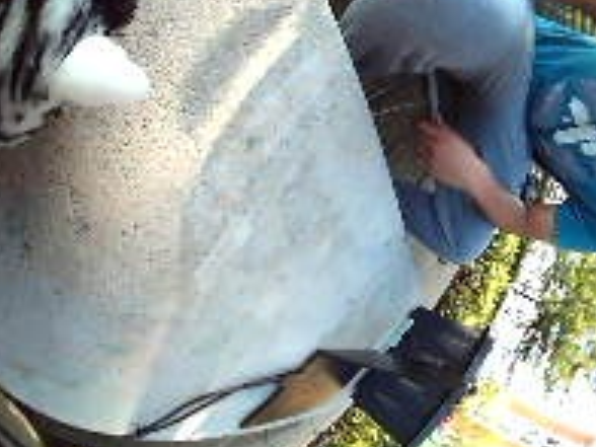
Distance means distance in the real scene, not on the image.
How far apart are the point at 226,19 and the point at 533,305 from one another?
19.723 feet

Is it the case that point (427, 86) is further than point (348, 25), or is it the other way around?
point (427, 86)

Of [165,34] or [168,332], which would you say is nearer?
[165,34]

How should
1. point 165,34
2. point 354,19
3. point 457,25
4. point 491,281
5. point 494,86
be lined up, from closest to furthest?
point 165,34, point 457,25, point 354,19, point 494,86, point 491,281

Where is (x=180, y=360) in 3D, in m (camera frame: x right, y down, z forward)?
(-0.130, 0.149, 0.218)

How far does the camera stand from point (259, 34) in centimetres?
13.3

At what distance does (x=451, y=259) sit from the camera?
54.3 cm

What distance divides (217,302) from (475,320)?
15.317 ft

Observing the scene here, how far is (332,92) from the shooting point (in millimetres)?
191

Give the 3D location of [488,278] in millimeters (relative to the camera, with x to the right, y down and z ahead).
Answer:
(3436, 1143, 3304)

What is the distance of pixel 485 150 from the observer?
1.249ft

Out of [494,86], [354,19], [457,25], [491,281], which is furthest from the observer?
[491,281]

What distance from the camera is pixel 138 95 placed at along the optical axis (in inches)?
4.40

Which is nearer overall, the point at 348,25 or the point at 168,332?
the point at 168,332

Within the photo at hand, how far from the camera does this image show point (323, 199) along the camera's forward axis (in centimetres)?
24.5

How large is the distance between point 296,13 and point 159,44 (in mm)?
107

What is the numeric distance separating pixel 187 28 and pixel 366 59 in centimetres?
25.2

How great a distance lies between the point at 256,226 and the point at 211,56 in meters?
0.141

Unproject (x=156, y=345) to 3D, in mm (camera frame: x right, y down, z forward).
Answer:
(-140, 120, 193)

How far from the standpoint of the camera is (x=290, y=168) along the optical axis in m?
0.203

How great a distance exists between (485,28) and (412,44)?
3.39 inches

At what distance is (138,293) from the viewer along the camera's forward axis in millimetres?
165

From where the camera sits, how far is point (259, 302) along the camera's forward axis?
0.252m
